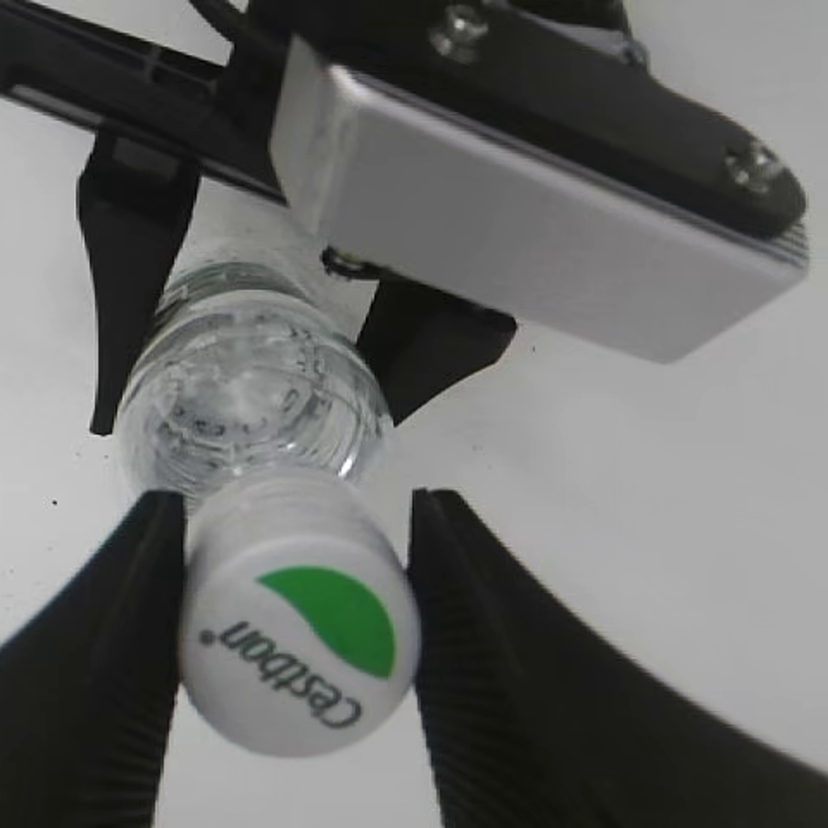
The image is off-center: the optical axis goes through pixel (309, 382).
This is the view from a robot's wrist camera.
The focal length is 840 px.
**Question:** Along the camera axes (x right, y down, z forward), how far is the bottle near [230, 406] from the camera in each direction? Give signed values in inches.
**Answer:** (-0.6, 0.2, 6.4)

